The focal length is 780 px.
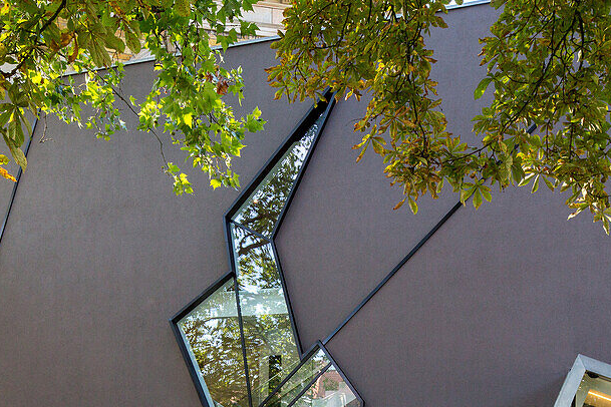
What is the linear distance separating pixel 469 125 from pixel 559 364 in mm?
3624

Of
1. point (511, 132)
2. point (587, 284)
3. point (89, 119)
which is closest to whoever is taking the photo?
point (511, 132)

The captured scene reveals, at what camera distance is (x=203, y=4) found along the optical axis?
7.90m

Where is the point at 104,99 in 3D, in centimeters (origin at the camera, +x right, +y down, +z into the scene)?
(-245, -126, 957)

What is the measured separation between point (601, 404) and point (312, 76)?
19.9ft

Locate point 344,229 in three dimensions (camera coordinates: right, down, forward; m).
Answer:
(0.59, 0.39, 11.84)

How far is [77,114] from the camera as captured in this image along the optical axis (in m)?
9.95

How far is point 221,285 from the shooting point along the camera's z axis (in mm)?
12326

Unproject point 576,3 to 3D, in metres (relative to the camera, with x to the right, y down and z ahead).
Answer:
(1.82, -1.34, 5.42)

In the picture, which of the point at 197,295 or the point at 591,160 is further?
the point at 197,295

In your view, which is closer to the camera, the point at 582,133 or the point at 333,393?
the point at 582,133

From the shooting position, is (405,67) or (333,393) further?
(333,393)

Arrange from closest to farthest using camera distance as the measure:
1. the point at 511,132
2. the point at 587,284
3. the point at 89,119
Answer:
the point at 511,132
the point at 587,284
the point at 89,119

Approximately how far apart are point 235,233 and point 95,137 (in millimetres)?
3085

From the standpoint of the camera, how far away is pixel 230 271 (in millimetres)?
12293

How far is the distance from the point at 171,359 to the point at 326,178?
3.76 meters

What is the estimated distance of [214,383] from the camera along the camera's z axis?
12023mm

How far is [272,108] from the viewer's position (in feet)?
41.0

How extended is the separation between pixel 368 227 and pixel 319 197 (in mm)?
923

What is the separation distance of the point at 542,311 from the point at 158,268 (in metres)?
5.97

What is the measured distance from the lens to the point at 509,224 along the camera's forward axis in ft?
36.6

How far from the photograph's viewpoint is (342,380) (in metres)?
11.3

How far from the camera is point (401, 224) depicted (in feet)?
38.0
